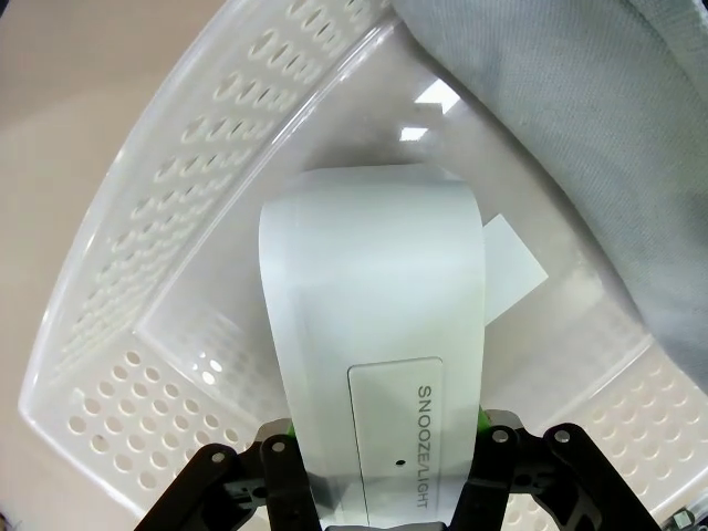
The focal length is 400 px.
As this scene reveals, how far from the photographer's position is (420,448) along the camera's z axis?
3.51 inches

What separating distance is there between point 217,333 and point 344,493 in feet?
0.33

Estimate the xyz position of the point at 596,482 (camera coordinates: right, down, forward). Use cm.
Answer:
(5.8, 5.0, 7.3)

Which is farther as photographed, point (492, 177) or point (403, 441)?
point (492, 177)

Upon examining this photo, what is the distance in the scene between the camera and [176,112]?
0.07 metres

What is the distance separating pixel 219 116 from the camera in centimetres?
9.2

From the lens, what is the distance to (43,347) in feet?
0.32

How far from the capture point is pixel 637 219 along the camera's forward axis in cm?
10.7

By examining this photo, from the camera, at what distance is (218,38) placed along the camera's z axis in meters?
0.06

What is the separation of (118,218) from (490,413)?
0.12 metres

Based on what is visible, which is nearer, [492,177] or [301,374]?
[301,374]

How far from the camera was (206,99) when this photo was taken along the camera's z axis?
0.08 metres

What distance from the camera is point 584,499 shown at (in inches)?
2.82

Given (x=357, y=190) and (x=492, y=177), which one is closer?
(x=357, y=190)

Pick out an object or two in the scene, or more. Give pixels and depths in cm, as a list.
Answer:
- small white box (374, 362): 8.0 cm

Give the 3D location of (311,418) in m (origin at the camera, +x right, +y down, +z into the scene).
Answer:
(-0.010, 0.033, 0.086)

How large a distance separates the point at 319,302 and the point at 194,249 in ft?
0.34

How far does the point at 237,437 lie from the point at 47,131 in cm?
17.7
